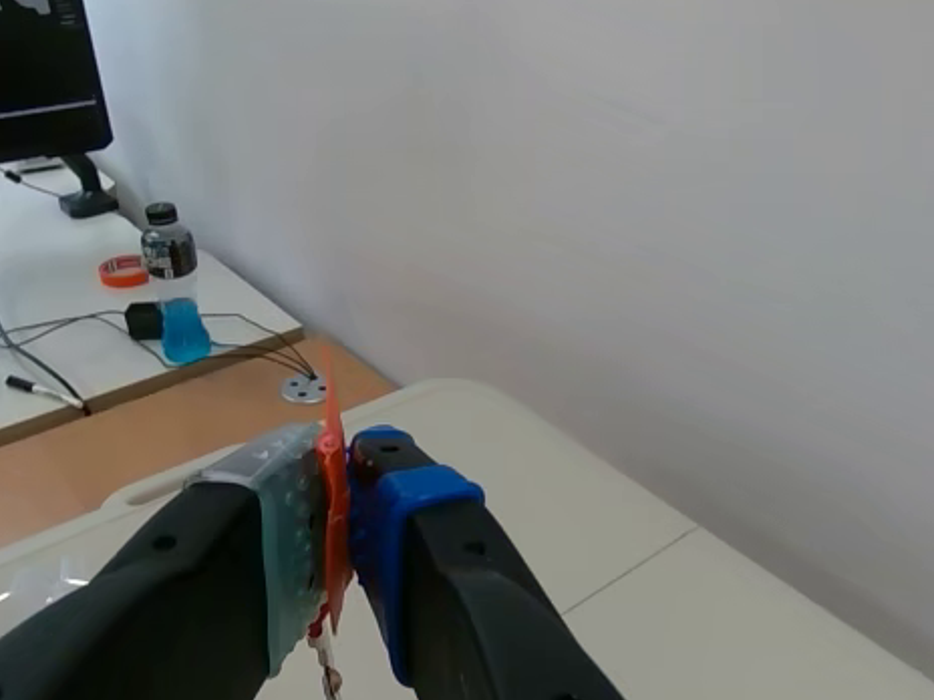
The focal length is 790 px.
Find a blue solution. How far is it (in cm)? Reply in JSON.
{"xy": [186, 340], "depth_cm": 113.0}
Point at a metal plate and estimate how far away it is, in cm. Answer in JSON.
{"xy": [300, 391], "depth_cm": 109.0}
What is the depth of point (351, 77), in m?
0.93
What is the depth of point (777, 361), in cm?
62.2
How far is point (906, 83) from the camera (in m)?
0.48
